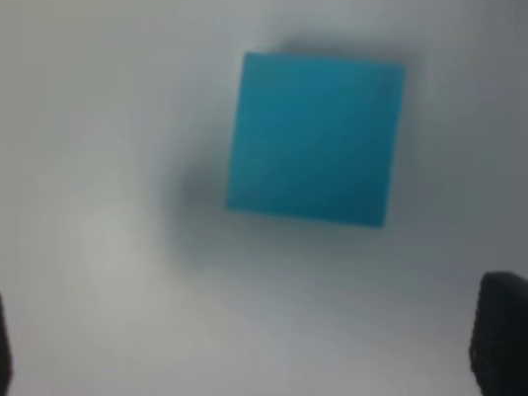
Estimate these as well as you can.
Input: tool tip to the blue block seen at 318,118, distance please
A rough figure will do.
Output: Around 6cm, I'd say.
